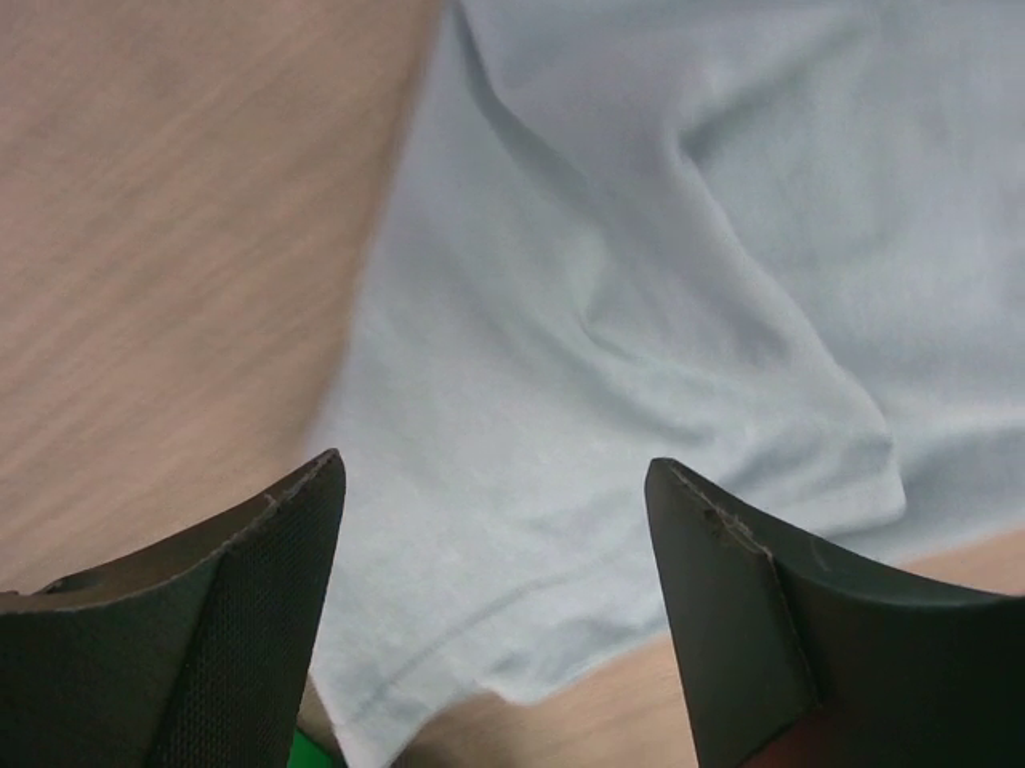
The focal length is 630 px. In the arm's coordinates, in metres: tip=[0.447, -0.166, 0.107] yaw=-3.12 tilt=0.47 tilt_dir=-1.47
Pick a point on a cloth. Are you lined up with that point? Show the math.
Cloth: at (707, 232)
Where the gripper would land: (511, 343)
Offset right in the image ≈ 0.065 m
Offset up in the image ≈ 0.041 m
Image right, in the arm's axes = (cos(yaw), sin(yaw)) = (cos(-3.12), sin(-3.12)) = (-1.000, -0.022)
Image up, in the arm's axes = (-sin(yaw), cos(yaw)) = (0.022, -1.000)
Move = offset right × image right + offset up × image up = 0.065 × (-1.000, -0.022) + 0.041 × (0.022, -1.000) = (-0.064, -0.042) m
Target = tip + move = (0.447, -0.166) + (-0.064, -0.042) = (0.383, -0.208) m
Distance to move = √((-0.064)² + (-0.042)²) = 0.077 m
Lined up (within 0.02 m)? 0.077 ≥ 0.02, so no
